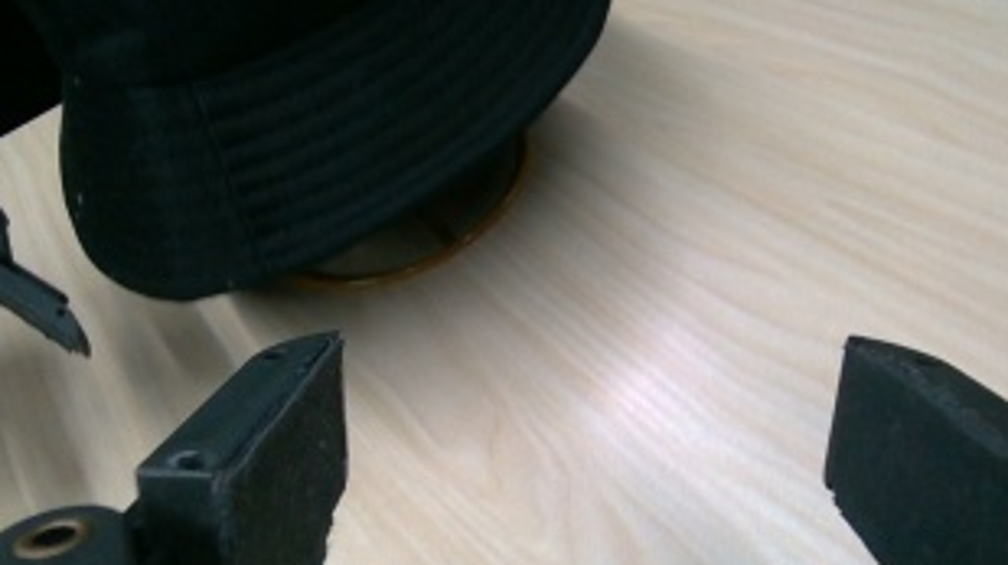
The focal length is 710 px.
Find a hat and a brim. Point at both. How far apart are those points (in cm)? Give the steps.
Hat: at (308, 70), depth: about 23.0 cm
Brim: at (236, 168), depth: about 23.3 cm
Offset across the image: about 4.0 cm
Depth offset = 23.3 - 23.0 = 0.3 cm
Distance = sqrt(offset across the image^2 + depth offset^2) = sqrt(4.0^2 + 0.3^2) = 4.0 cm
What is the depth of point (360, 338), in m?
0.322
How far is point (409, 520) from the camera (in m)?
0.261
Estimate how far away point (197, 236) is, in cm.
23.6
